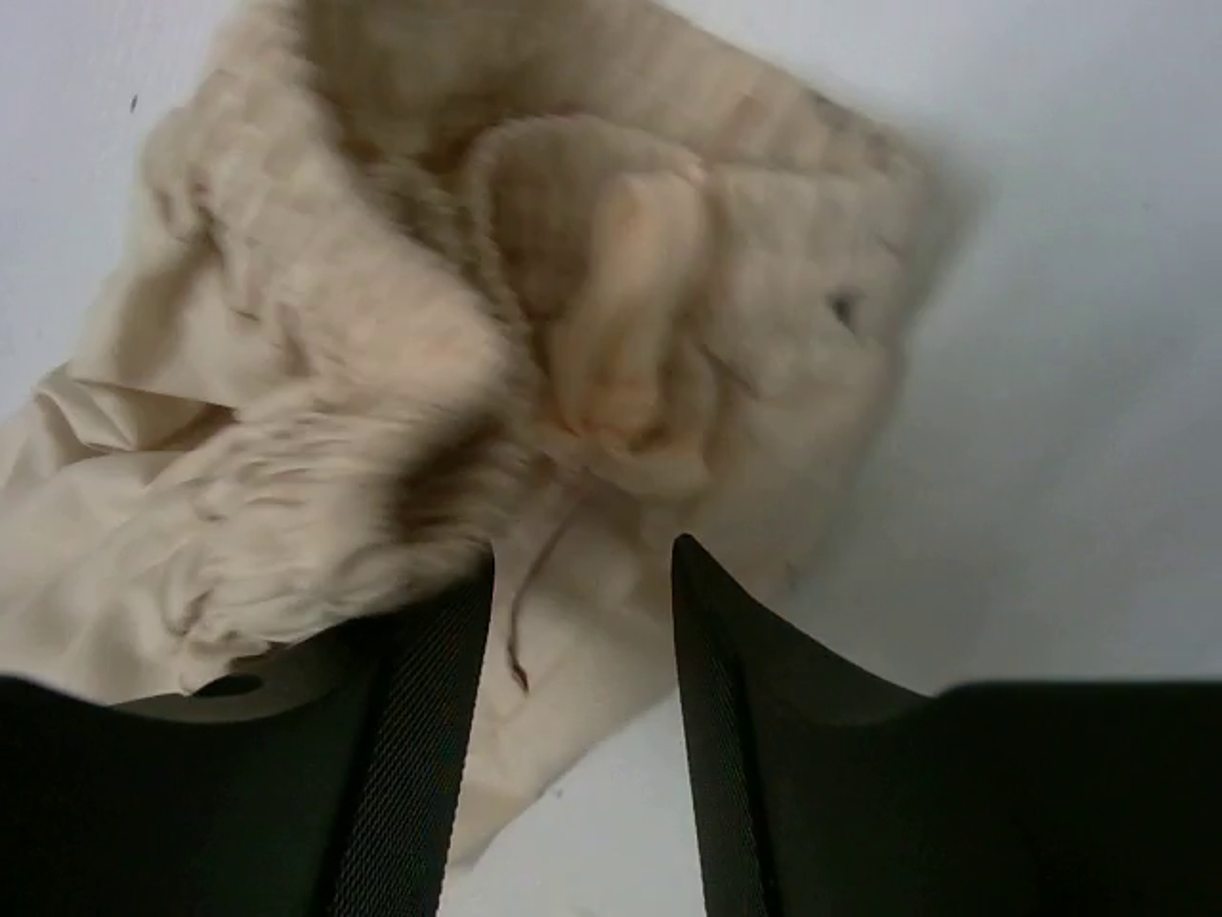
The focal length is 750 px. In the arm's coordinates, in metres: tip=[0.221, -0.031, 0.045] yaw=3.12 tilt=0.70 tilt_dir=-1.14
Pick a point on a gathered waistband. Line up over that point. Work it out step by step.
Gathered waistband: at (573, 287)
Spot straight below the gripper: (617, 519)
Offset right in the picture ≈ -0.009 m
Offset up in the picture ≈ 0.051 m
Picture right, in the arm's axes = (cos(yaw), sin(yaw)) = (cos(3.12), sin(3.12)) = (-1.000, 0.022)
Picture up, in the arm's axes = (-sin(yaw), cos(yaw)) = (-0.022, -1.000)
Move = offset right × picture right + offset up × picture up = -0.009 × (-1.000, 0.022) + 0.051 × (-0.022, -1.000) = (0.008, -0.051) m
Goal = tip + move = (0.221, -0.031) + (0.008, -0.051) = (0.229, -0.082) m
Distance to move = √(0.008² + (-0.051)²) = 0.052 m
Already lined up (within 0.02 m)? 0.052 ≥ 0.02, so no
